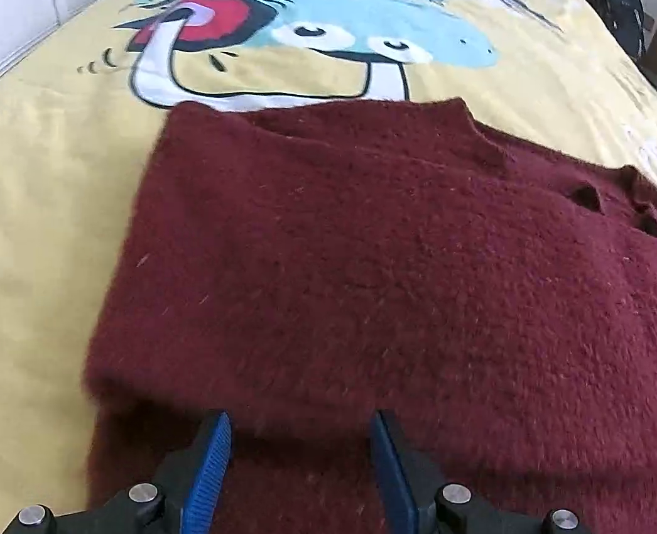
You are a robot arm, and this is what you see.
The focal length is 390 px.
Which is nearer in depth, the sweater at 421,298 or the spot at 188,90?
The sweater at 421,298
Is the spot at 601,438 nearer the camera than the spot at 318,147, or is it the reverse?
The spot at 601,438
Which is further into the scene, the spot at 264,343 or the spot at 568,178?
The spot at 568,178
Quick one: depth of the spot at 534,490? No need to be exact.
Approx. 0.11 metres
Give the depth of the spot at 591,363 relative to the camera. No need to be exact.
Approx. 0.14 metres
